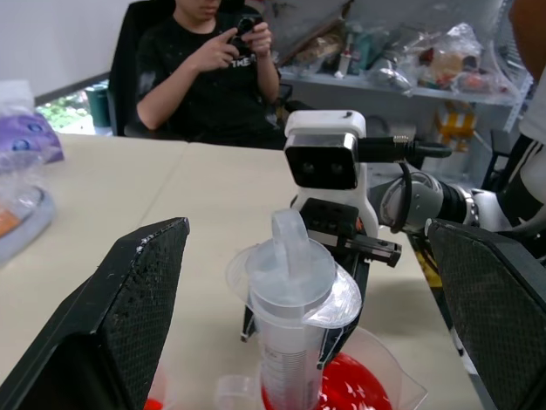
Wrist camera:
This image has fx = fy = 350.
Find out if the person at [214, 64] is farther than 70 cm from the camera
Yes.
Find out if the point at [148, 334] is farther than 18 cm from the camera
No.
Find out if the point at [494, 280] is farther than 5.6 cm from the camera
Yes.
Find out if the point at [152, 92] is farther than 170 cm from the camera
No.
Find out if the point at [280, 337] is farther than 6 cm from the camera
Yes.
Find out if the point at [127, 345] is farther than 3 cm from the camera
Yes.
